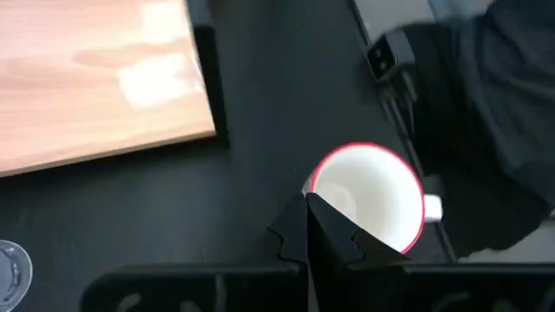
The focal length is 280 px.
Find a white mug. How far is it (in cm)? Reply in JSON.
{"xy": [362, 178], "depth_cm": 22.6}
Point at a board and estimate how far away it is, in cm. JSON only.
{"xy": [102, 90], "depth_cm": 25.2}
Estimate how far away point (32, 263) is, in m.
0.248
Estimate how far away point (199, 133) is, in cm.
25.8
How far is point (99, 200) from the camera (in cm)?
27.2
